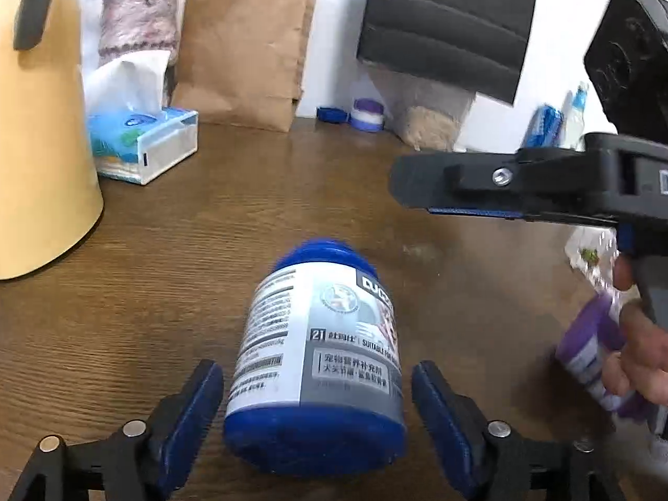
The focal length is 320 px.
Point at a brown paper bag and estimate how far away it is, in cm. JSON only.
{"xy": [246, 23], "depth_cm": 35.2}
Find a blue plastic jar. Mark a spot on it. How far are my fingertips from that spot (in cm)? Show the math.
Where the fingertips would meet: at (314, 363), depth ~ 13.1 cm
Blue plastic jar: at (316, 386), depth ~ 8.7 cm
Forward = object depth - fingertip depth = 8.7 - 13.1 = -4.4 cm
Right of the fingertips ~ 0.1 cm
Down from the fingertips ~ -0.5 cm
Distance = sqrt(forward**2 + right**2 + down**2) = sqrt((-4.4)**2 + 0.1**2 + (-0.5)**2) = 4.4 cm
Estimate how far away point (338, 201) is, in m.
0.30
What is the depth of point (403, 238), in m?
0.27
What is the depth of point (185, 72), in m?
0.41
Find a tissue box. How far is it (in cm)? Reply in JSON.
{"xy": [133, 146], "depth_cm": 24.7}
